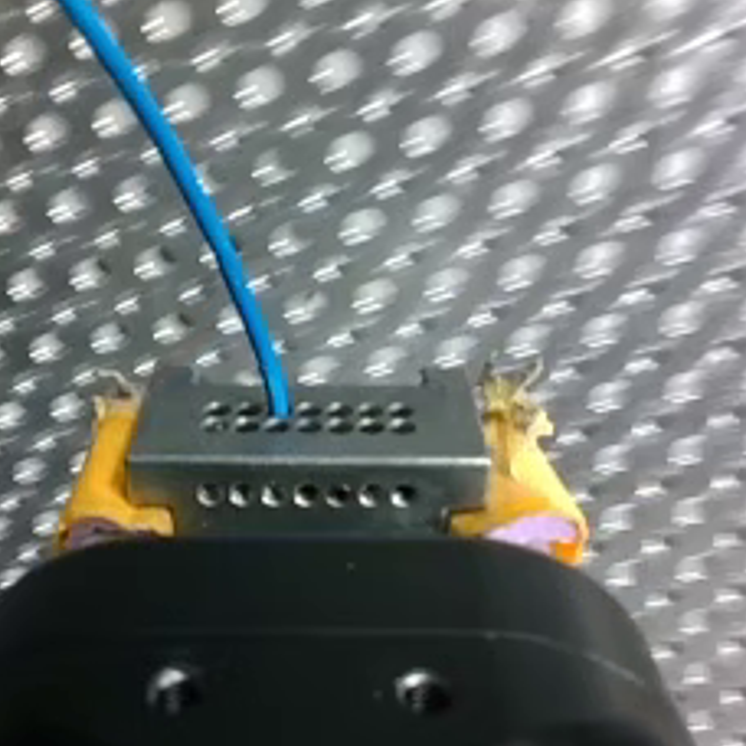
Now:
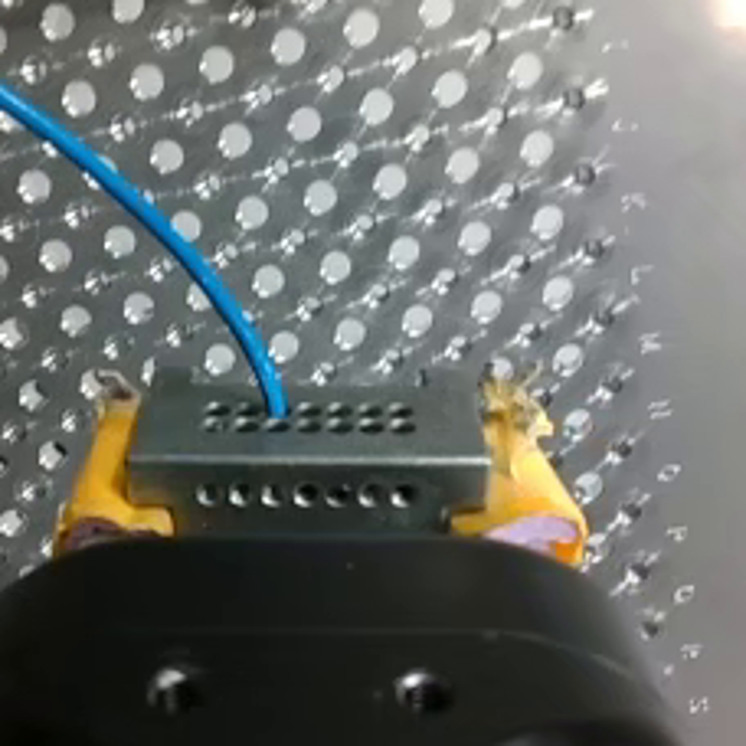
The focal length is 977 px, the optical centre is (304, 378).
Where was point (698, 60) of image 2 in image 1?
out of view
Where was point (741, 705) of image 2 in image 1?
out of view
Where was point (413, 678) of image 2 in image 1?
on the gripper
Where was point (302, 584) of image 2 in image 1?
on the gripper
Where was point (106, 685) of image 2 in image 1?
on the gripper
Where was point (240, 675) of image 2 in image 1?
on the gripper
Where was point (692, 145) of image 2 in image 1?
out of view
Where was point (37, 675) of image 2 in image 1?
on the gripper
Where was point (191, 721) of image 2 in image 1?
on the gripper
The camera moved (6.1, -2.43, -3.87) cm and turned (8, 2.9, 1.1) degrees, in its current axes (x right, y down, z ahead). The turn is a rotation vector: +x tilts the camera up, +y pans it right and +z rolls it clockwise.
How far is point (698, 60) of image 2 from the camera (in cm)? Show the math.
In image 1: out of view, so can't triangulate
Depth ≈ 25.6 cm
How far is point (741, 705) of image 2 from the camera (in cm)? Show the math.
In image 1: out of view, so can't triangulate
Depth ≈ 31.3 cm
